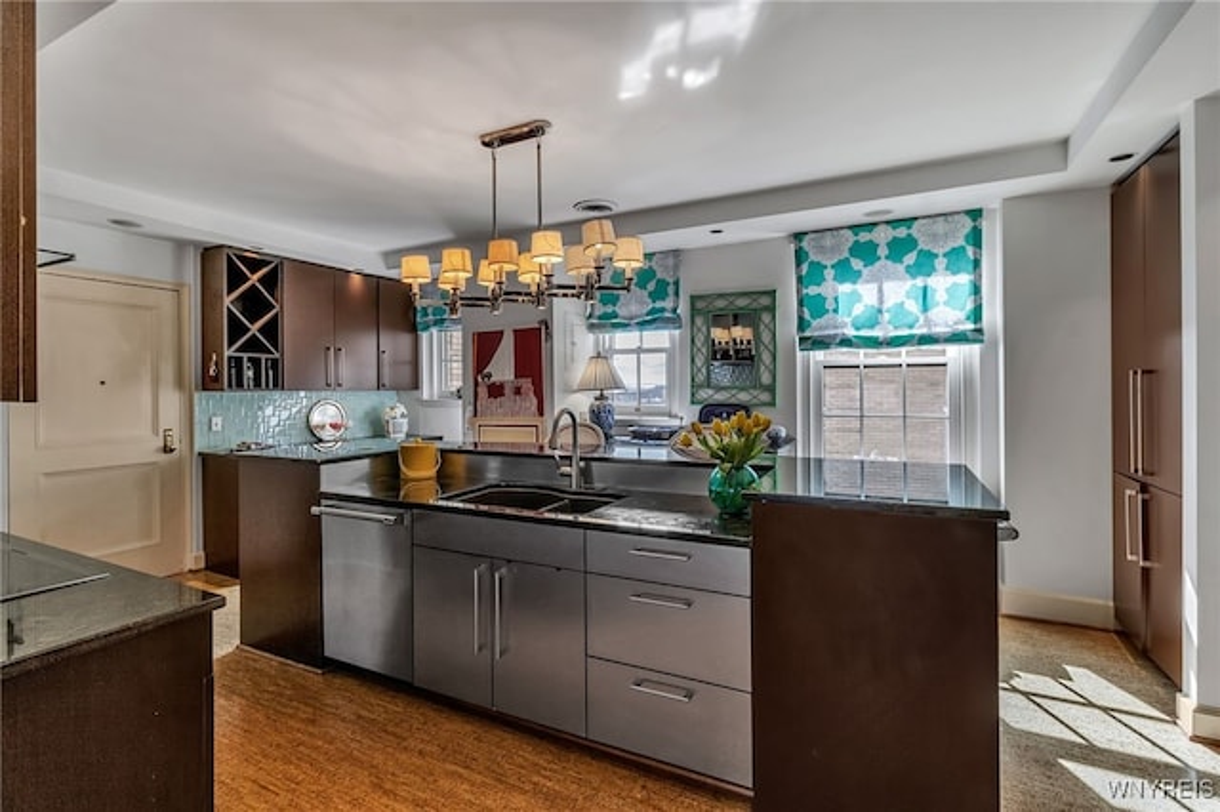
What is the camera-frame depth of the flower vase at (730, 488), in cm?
217.6
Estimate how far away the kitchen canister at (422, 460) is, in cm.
298.4
